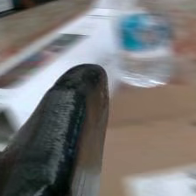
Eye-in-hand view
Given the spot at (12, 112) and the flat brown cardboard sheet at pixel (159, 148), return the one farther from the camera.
spot at (12, 112)
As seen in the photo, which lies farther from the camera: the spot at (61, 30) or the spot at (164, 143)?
spot at (61, 30)
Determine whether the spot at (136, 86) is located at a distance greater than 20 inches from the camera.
no
